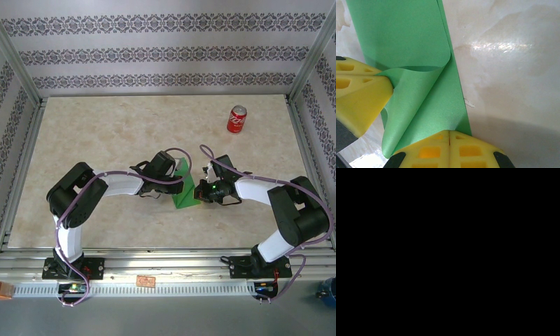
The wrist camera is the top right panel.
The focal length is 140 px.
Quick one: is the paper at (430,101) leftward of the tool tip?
Yep

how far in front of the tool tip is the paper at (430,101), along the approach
0.4 in

